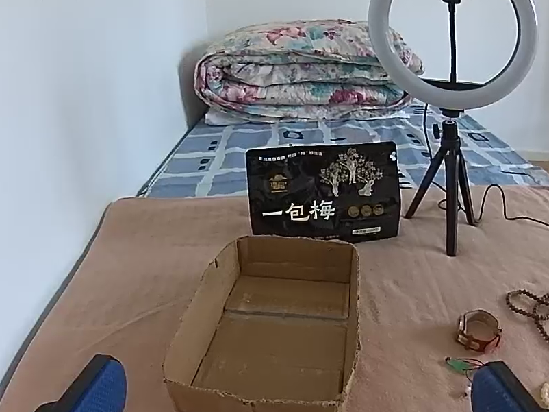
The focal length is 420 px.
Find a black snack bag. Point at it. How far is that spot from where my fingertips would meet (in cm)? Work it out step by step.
Where the fingertips would meet: pixel (293, 352), depth ≈ 13.1 cm
Black snack bag: pixel (325, 201), depth ≈ 64.3 cm
Forward = object depth − fingertip depth = 64.3 − 13.1 = 51.2 cm
Right of the fingertips ≈ 4.7 cm
Down from the fingertips ≈ -9.6 cm
Distance = √(forward² + right² + down²) = √(51.2² + 4.7² + (-9.6)²) = 52.3 cm
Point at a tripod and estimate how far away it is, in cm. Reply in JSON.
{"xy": [451, 148], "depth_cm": 61.0}
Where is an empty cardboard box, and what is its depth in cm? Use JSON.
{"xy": [268, 334], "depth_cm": 48.0}
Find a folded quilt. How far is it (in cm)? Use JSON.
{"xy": [305, 70], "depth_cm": 127.1}
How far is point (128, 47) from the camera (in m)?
0.822
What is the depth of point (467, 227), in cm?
69.5
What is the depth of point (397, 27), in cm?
161.8
